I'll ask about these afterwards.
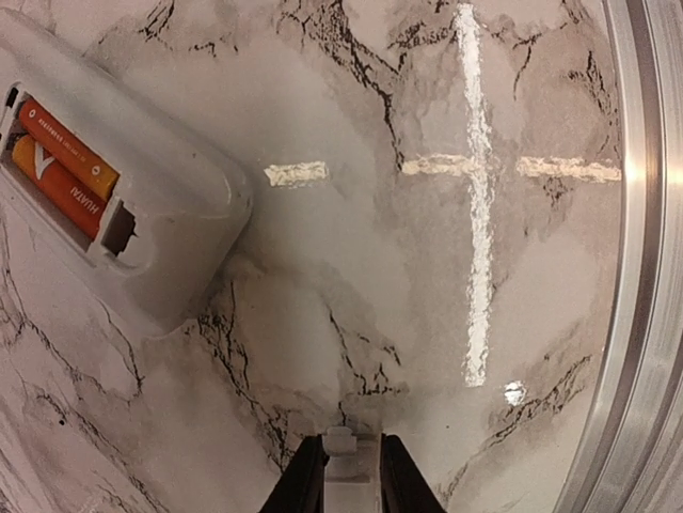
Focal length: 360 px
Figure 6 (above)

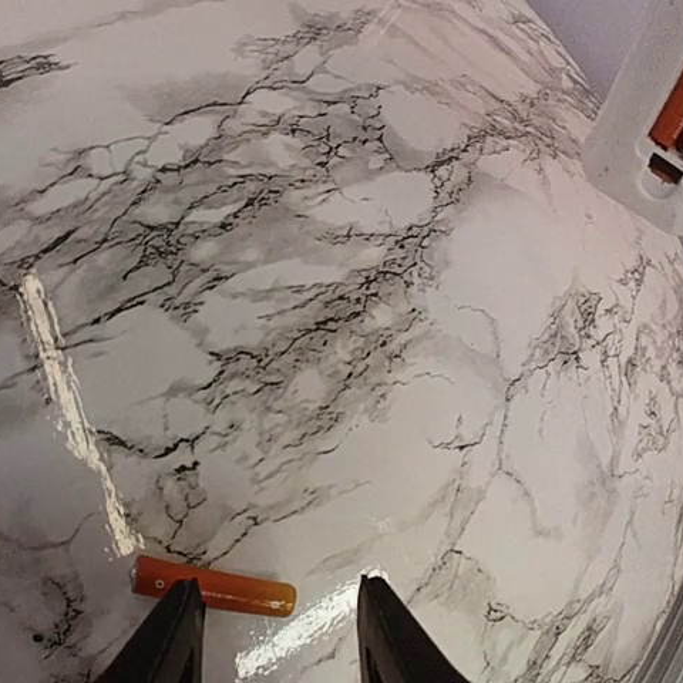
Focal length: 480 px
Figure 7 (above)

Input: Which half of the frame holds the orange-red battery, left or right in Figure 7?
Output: Left.
